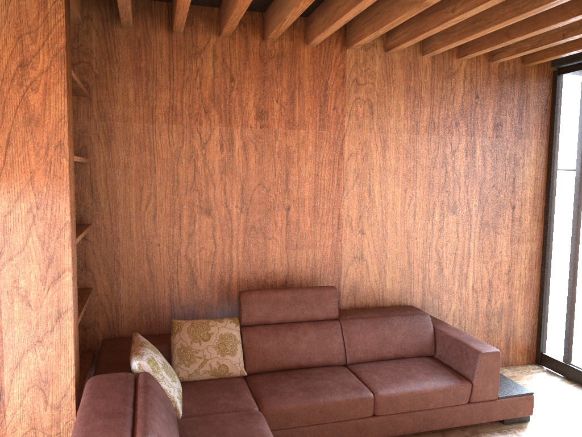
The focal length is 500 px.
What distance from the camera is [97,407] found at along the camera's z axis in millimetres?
1955

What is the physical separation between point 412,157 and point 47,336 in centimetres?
250

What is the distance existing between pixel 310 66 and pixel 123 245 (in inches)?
63.8

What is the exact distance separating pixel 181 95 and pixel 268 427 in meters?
1.93

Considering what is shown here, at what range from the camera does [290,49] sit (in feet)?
10.5

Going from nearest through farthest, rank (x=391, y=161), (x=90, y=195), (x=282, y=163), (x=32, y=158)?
1. (x=32, y=158)
2. (x=90, y=195)
3. (x=282, y=163)
4. (x=391, y=161)

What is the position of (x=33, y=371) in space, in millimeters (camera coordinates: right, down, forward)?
(-1141, 644, 2161)

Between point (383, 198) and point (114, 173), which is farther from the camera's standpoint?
point (383, 198)

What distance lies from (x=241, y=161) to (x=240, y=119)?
0.26 meters

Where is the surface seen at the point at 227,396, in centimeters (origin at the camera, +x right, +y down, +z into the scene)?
(-37, 91, 261)

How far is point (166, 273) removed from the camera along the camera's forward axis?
311cm

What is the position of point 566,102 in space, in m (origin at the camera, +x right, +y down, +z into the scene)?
(1.96, -0.87, 3.70)

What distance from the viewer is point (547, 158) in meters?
3.85

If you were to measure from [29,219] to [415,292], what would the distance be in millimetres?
2540

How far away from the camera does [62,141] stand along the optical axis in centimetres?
211

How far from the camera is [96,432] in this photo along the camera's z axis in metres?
1.76

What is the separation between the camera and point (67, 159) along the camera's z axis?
212 cm

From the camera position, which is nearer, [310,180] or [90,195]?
[90,195]

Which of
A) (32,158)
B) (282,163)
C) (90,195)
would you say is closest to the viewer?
(32,158)

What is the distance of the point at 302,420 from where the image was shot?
8.51 ft

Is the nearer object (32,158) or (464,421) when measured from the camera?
(32,158)

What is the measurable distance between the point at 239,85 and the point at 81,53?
91 centimetres

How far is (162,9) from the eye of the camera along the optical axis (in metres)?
2.96
